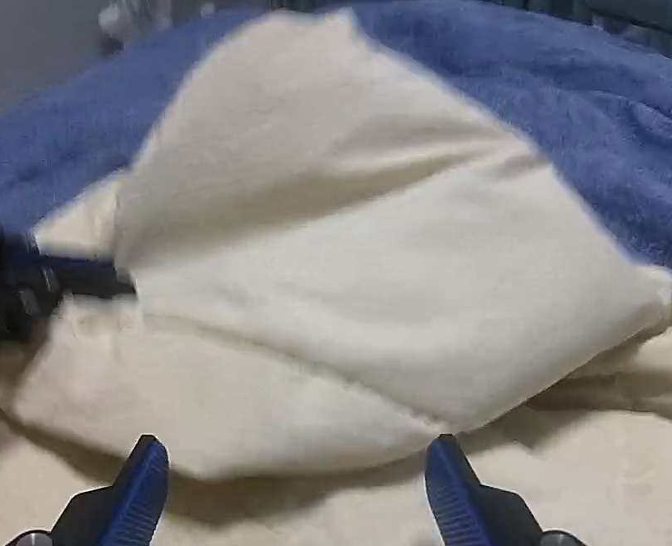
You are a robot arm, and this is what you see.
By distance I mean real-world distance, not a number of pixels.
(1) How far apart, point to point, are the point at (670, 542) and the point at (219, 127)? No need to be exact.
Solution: Taking depth into account, the point at (670, 542) and the point at (219, 127) are 277 mm apart.
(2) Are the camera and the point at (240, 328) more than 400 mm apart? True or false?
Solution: false
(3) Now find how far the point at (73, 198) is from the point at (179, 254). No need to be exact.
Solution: Going straight from the point at (179, 254) to the point at (73, 198) covers 278 mm.
